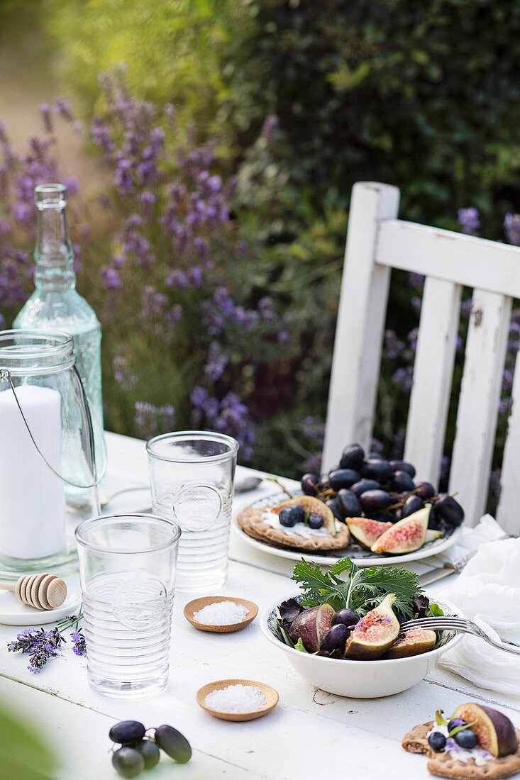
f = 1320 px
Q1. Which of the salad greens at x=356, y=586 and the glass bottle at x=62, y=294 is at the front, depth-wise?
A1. The salad greens.

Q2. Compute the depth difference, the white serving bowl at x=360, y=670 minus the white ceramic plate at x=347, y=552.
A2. -0.231 metres.

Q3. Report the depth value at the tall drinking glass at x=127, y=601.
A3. 0.935 metres.

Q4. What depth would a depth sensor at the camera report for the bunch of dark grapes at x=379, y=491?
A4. 1.199 metres.

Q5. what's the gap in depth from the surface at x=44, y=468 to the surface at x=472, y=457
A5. 0.353 metres.

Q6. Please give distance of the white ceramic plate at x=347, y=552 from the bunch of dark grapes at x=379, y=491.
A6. 0.078 metres.

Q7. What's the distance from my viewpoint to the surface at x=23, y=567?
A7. 1.099 metres.

